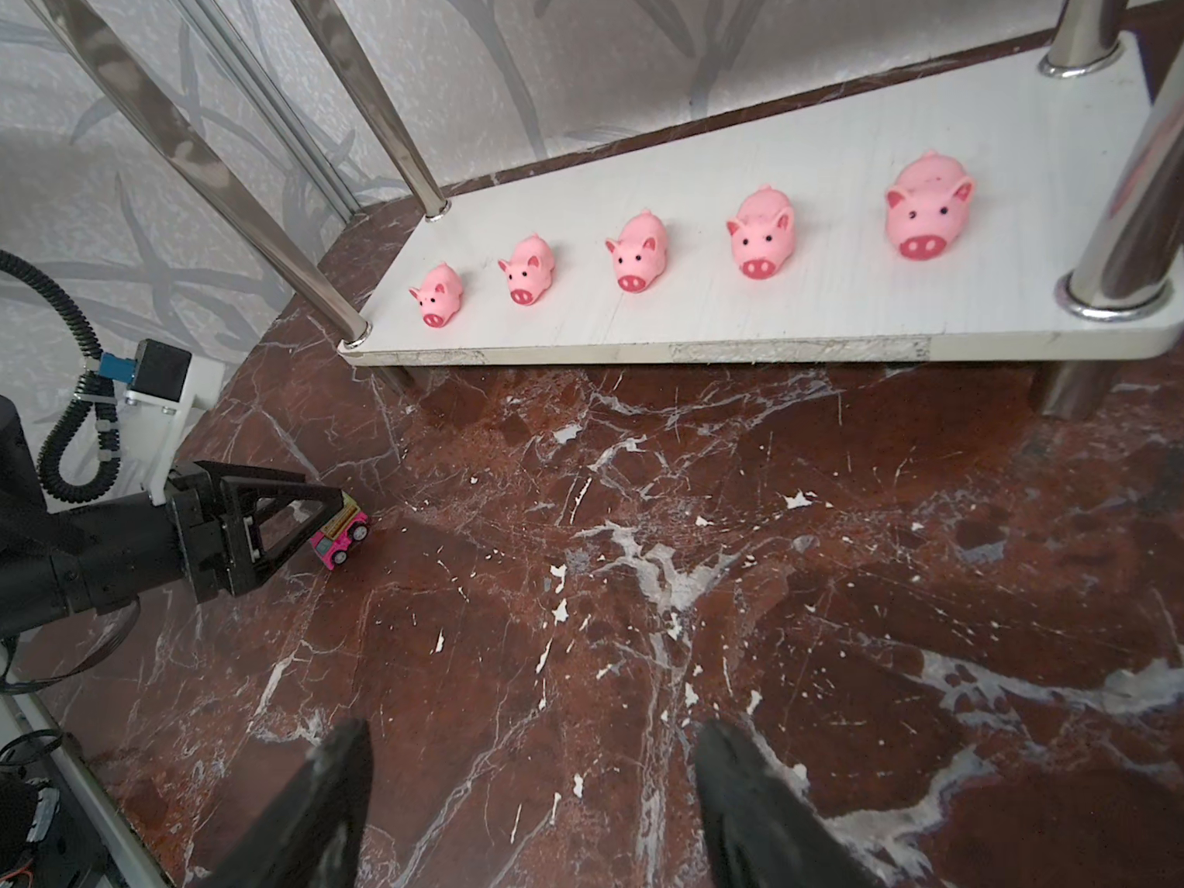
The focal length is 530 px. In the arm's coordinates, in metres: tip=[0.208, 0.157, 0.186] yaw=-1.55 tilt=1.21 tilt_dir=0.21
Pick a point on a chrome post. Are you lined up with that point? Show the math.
Chrome post: at (1085, 39)
Spot straight below the gripper: (718, 839)
Gap right in the picture ≈ 0.263 m
Gap up in the picture ≈ 0.288 m
Picture right, in the arm's axes = (cos(yaw), sin(yaw)) = (cos(-1.55), sin(-1.55)) = (0.021, -1.000)
Picture up, in the arm's axes = (-sin(yaw), cos(yaw)) = (1.000, 0.021)
Move = gap right × picture right + gap up × picture up = 0.263 × (0.021, -1.000) + 0.288 × (1.000, 0.021) = (0.294, -0.257) m
New position = tip + move = (0.208, 0.157) + (0.294, -0.257) = (0.502, -0.100) m
Length of the move = √(0.294² + (-0.257)²) = 0.390 m
Lined up (within 0.02 m)? 0.390 ≥ 0.02, so no
